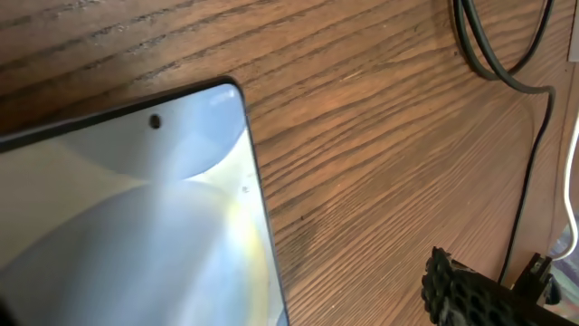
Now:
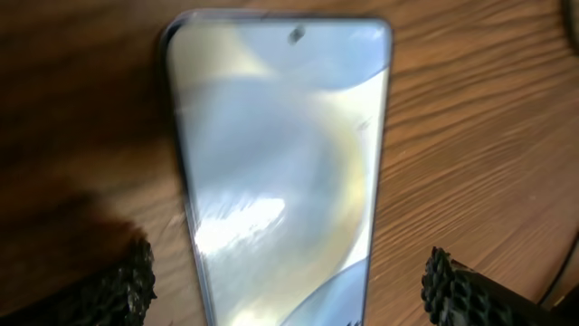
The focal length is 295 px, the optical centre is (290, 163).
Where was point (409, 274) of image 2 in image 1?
[366, 295]
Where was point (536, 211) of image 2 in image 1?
[474, 213]
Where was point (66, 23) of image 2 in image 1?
out of view
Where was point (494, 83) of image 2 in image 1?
[413, 110]
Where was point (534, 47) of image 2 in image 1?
[442, 75]
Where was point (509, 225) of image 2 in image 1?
[452, 230]
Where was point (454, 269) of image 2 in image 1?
on the gripper
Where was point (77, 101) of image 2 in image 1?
out of view
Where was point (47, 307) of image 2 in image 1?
on the gripper
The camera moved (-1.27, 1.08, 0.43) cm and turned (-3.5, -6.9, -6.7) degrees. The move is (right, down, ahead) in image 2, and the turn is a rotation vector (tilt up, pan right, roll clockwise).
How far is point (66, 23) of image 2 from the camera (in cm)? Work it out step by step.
In image 1: out of view, so can't triangulate
Depth ~ 6.7 cm
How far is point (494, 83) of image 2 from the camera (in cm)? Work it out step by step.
In image 1: (413, 110)
Lens distortion: small
With the camera's turn undone = (413, 110) rotated by (3.5, 6.9, 6.7) degrees = (466, 105)
Parallax in x = 466 - 494 = -28 px
Pixels from centre = 466 - 290 = 176 px
Depth = (focal length * move right - pixels from centre * move ahead) / parallax = (295 * (-1.27) - 176 * 0.43) / (-28) = (-374.65 - 75.68) / (-28) = -450.33 / (-28) = 16.1 cm
